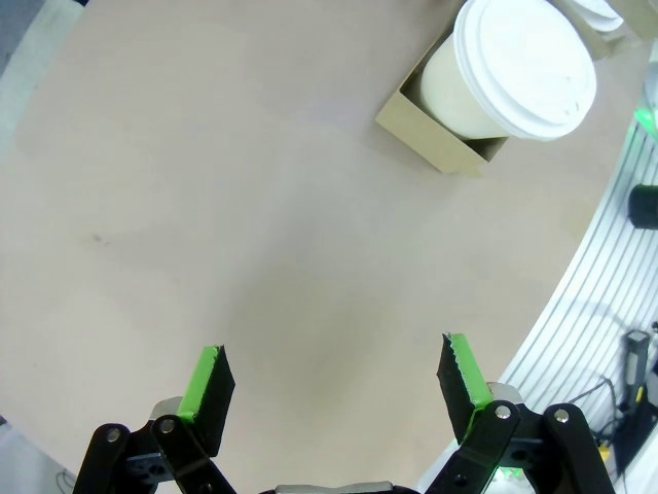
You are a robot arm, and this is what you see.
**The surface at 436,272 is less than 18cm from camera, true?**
no

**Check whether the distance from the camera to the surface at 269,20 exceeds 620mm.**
no

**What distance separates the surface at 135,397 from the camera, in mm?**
339mm

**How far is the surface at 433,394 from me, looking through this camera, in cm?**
35.8cm

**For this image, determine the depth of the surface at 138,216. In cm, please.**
31.9cm

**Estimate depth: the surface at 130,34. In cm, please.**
29.6cm

